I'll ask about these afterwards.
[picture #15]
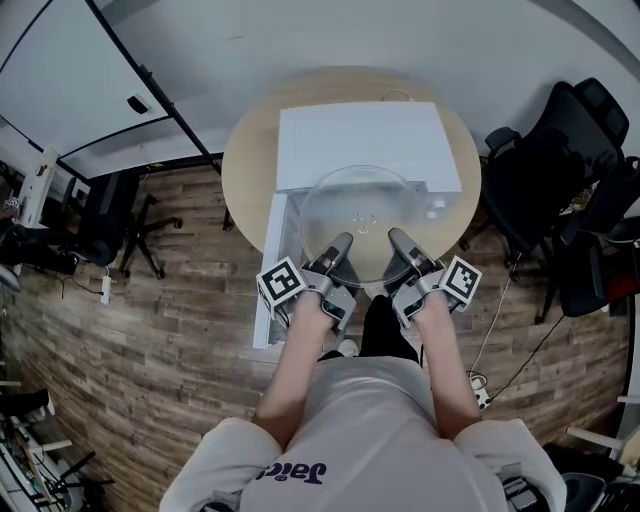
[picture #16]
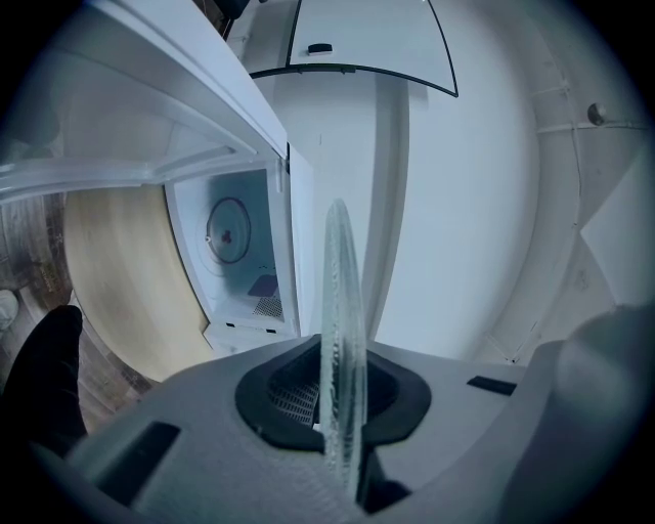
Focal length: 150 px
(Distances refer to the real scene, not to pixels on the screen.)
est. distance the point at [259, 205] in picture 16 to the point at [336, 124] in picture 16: 76.3cm
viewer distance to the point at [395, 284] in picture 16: 96.5cm
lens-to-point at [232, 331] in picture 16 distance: 30.5cm
